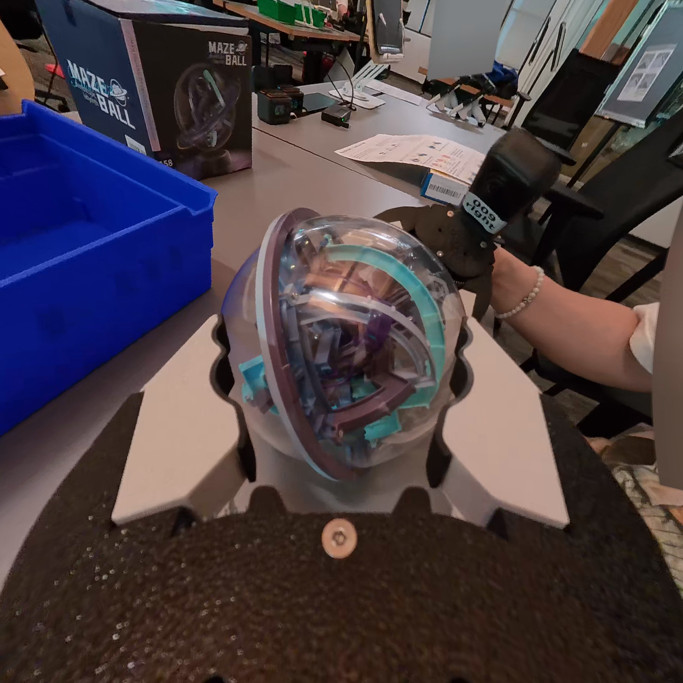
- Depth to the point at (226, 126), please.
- Around 0.424 m.
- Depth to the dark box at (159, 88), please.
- Around 0.333 m.
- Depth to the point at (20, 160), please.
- Around 0.269 m.
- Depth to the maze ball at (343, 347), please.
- Around 0.128 m.
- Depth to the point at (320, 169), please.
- Around 0.575 m.
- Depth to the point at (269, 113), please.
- Around 0.661 m.
